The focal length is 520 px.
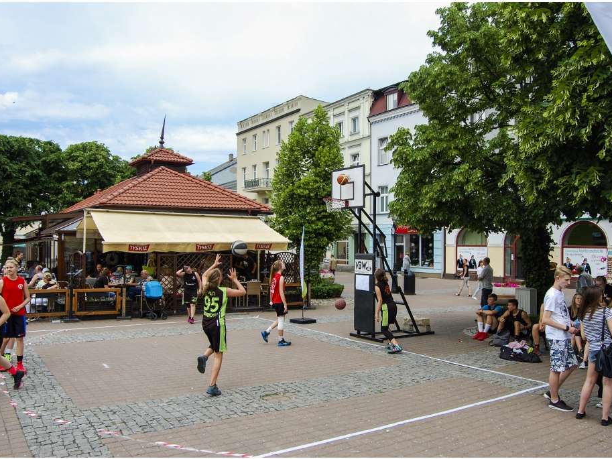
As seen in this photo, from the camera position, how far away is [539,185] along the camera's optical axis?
331 inches

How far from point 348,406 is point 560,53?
739 cm

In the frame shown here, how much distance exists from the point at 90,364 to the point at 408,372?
5439 millimetres

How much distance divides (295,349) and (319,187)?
9671mm

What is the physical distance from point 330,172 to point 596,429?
14.7 m

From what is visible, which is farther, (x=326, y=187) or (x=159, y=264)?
(x=326, y=187)

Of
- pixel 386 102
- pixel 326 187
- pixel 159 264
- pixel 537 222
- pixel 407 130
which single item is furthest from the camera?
pixel 386 102

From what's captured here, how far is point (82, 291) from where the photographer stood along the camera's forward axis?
14.4 metres

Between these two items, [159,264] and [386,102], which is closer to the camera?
[159,264]

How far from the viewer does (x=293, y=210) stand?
1970cm

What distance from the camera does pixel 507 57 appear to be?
9.96 m

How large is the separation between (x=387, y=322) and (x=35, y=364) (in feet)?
21.0

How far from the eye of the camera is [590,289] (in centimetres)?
633

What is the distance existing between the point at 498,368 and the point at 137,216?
12.7 metres

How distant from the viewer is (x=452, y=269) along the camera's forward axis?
1254 inches

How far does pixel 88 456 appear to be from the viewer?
5013 mm

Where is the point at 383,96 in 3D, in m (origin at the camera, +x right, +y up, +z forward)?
(5.59, 9.59, 36.94)

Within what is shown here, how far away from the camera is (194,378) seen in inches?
319

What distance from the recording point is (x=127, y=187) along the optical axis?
1864cm

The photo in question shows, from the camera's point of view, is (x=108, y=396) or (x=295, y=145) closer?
(x=108, y=396)

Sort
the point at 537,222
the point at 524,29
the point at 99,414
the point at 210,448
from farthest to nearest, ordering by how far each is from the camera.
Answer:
1. the point at 537,222
2. the point at 524,29
3. the point at 99,414
4. the point at 210,448

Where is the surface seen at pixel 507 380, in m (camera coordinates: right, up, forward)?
(3.18, -2.39, 8.07)

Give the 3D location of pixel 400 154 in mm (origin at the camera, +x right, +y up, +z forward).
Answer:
(2289, 1818, 12432)
